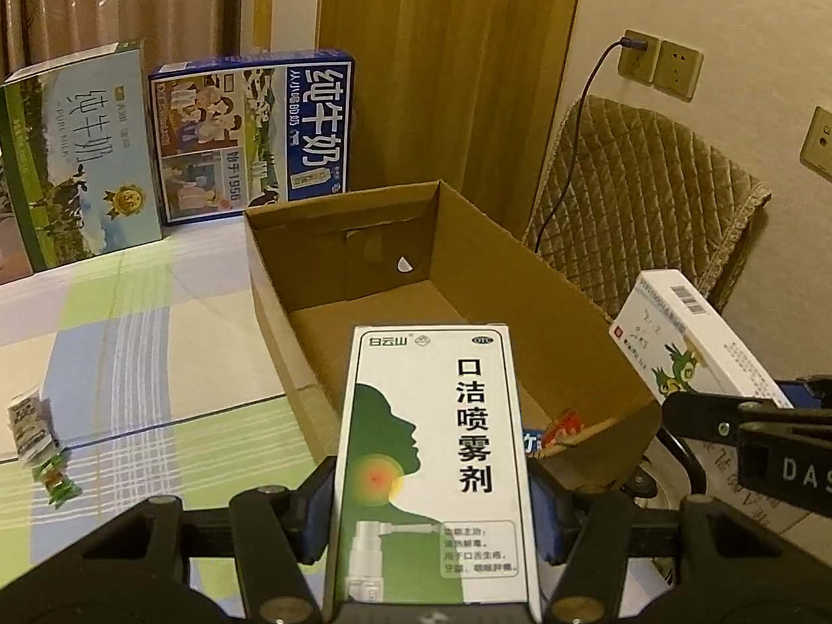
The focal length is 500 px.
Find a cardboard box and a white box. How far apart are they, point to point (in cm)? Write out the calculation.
Cardboard box: pixel (251, 128), depth ≈ 60.6 cm
White box: pixel (433, 506), depth ≈ 12.9 cm
Offset across the image ≈ 42.2 cm
Depth offset = 60.6 − 12.9 = 47.7 cm
Straight-line distance = √(offset across the image² + depth offset²) = √(42.2² + 47.7²) = 63.7 cm
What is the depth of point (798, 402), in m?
0.162
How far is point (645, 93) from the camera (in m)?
0.745
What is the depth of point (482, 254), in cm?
48.5
